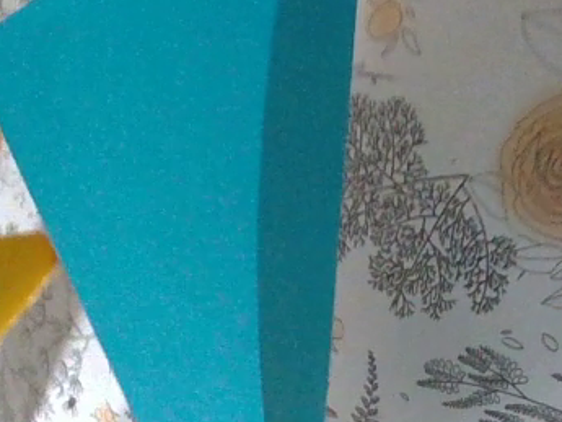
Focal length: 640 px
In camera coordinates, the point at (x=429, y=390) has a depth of 0.192 m.
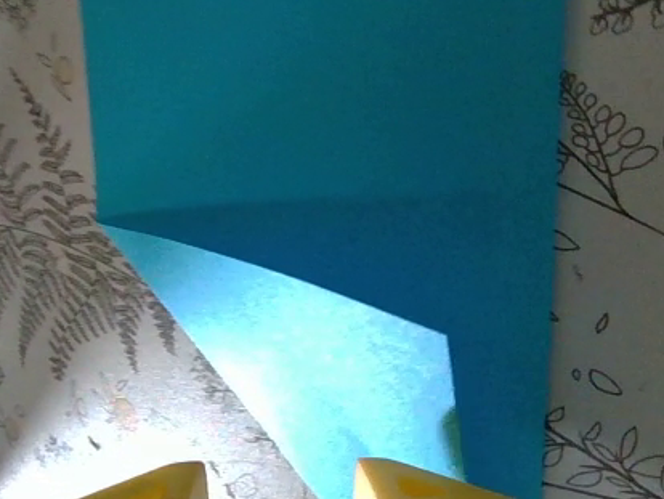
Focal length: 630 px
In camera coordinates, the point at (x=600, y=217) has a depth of 0.097 m.
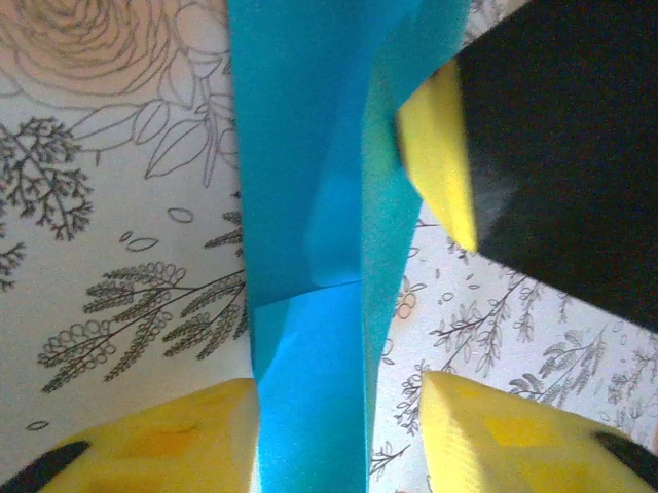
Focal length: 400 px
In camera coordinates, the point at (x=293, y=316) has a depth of 0.105 m.
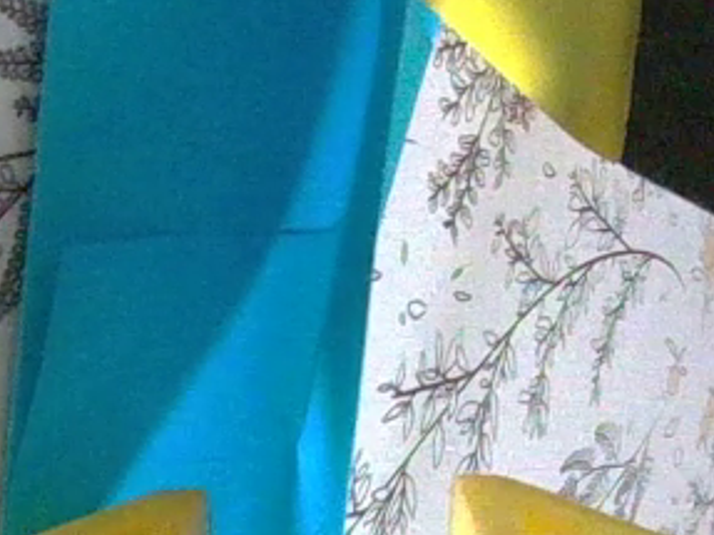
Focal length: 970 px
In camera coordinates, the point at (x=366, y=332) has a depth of 0.139 m.
